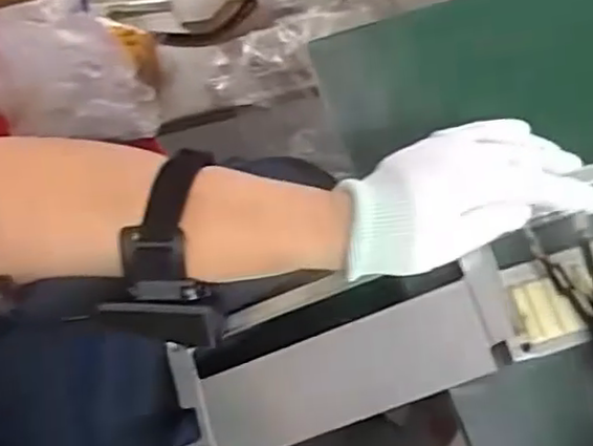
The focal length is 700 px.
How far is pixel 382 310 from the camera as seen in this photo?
41.2 cm

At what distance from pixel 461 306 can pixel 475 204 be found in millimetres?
60

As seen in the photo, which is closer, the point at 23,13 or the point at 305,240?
the point at 305,240

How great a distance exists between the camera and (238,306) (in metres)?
0.440

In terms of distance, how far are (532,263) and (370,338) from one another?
108mm

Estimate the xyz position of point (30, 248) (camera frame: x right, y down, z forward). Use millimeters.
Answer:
(-150, 15, 411)

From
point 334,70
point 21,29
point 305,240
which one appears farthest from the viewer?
point 21,29

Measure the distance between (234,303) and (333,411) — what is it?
9.2 cm

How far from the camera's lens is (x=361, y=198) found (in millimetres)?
393

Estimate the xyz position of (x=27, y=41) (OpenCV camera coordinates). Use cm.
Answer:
(-28.8, -19.5, 79.4)

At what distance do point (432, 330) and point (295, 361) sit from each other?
0.277 ft

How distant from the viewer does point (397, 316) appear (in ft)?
1.345

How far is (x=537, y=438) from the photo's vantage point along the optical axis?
39.4 centimetres

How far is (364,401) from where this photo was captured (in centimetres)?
40.0

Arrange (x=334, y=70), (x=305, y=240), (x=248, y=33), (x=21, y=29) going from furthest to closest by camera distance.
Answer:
(x=248, y=33), (x=21, y=29), (x=334, y=70), (x=305, y=240)

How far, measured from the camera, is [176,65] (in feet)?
2.980

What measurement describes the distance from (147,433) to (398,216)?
21.9cm

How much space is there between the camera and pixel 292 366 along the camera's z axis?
42.1cm

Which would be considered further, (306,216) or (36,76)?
(36,76)

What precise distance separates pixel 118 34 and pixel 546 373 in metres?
0.668

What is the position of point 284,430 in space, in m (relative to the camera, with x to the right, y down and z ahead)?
(-0.007, 0.122, 0.408)

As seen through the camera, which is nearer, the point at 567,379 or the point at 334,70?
the point at 567,379

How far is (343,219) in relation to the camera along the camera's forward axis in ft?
1.285
